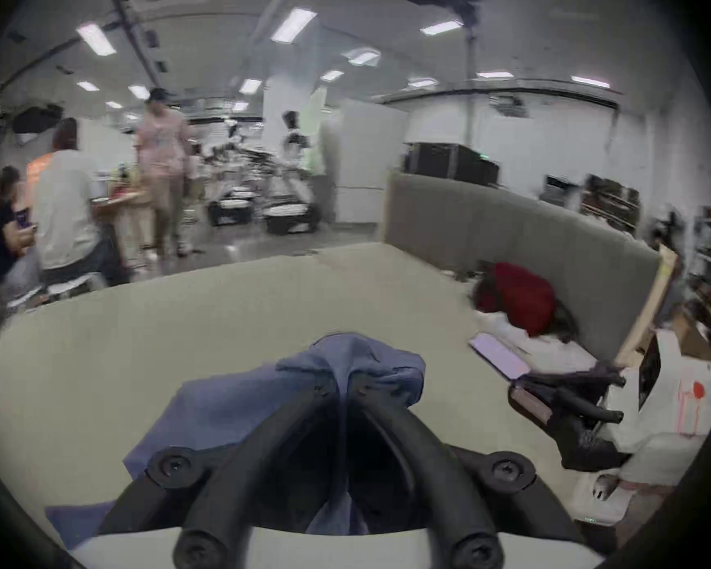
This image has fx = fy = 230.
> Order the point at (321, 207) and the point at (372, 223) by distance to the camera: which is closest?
The point at (321, 207)
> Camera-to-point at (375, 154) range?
9.5 feet
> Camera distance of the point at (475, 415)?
1.1 feet
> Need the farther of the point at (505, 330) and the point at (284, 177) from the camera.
The point at (284, 177)
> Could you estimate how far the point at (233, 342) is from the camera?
1.4 feet
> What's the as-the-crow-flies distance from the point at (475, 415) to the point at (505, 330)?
0.9 feet
